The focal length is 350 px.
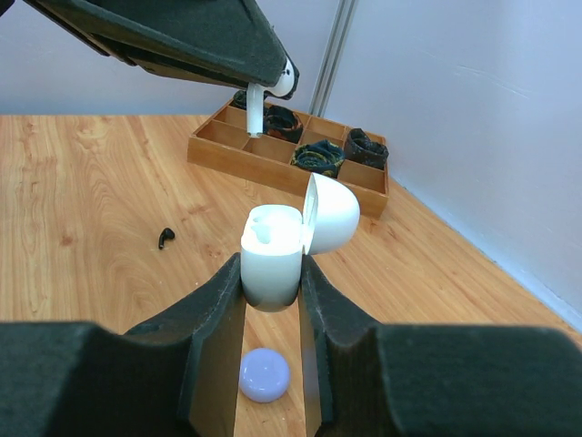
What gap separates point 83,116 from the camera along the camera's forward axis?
65.2cm

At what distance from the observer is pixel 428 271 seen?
527 mm

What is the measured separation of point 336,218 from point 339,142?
62.7 centimetres

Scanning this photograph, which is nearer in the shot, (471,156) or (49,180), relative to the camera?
(49,180)

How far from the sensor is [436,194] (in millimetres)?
698

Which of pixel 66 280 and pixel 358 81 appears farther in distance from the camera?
pixel 358 81

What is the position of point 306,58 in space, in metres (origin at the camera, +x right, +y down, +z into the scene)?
(0.043, -0.381, 0.854)

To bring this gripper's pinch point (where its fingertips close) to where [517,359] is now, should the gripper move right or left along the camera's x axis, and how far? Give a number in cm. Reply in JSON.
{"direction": "right", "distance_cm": 2.8}

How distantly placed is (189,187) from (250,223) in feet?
1.510

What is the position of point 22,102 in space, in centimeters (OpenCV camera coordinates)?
(-47.4, -20.2, 62.3)

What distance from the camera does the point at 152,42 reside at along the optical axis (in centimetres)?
12.3

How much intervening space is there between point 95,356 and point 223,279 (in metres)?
0.075

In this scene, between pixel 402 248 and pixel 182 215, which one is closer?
pixel 182 215

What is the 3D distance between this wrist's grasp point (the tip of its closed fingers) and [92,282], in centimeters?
31.0

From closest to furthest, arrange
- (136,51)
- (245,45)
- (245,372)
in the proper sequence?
(245,45) < (136,51) < (245,372)

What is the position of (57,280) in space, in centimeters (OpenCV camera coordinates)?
(-24.3, 6.8, 36.9)

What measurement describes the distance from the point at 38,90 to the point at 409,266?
0.701 metres

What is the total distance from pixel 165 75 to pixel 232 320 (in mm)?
120

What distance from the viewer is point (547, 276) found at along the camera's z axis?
0.550m

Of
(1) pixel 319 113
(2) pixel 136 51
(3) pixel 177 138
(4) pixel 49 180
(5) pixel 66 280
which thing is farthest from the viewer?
(1) pixel 319 113

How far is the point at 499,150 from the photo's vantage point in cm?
58.3

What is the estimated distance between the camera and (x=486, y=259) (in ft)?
1.934

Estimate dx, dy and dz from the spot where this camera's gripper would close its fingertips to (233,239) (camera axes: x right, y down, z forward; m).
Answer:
(-0.069, 0.013, 0.334)

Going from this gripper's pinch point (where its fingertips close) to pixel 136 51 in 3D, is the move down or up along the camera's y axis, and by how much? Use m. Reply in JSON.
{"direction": "up", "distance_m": 0.090}

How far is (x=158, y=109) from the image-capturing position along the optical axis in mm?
751

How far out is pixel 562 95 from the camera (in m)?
0.500

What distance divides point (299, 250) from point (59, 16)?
12.3 cm
